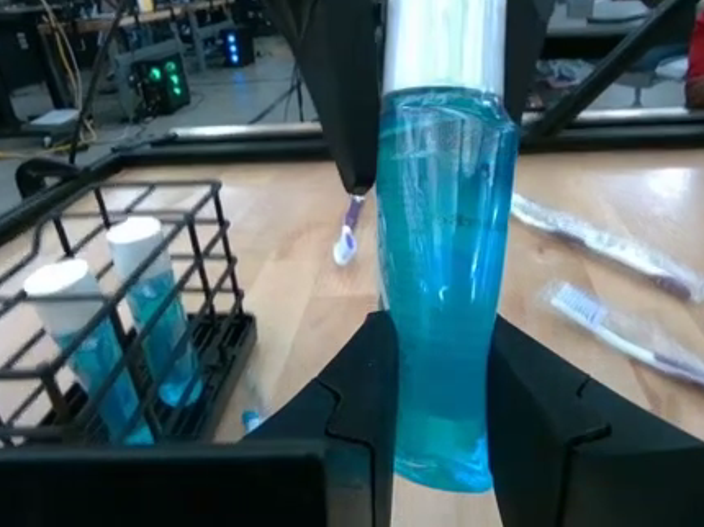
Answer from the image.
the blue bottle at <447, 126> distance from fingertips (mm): 42
